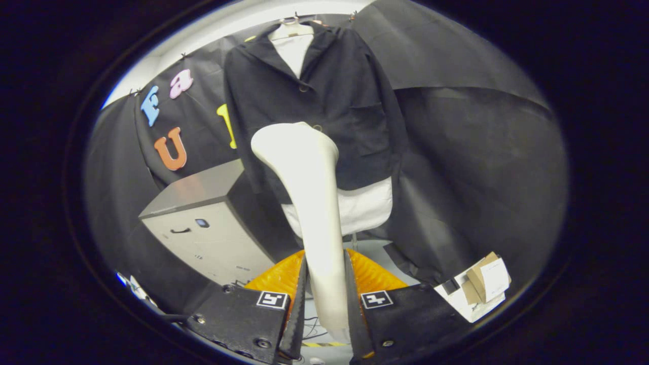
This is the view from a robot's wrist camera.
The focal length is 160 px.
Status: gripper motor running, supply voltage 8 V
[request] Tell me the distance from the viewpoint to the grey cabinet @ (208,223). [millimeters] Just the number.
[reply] 344
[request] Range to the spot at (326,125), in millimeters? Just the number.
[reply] 376
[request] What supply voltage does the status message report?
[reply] 8 V
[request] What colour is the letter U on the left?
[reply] Orange
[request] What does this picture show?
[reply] A fisheye view from a gripper holding a long white object in front of a dark jacket on a hanger, with a grey cabinet and colourful letters to the left.
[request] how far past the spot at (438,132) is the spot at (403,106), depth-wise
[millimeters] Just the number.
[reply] 107
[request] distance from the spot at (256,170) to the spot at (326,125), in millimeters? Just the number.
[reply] 237
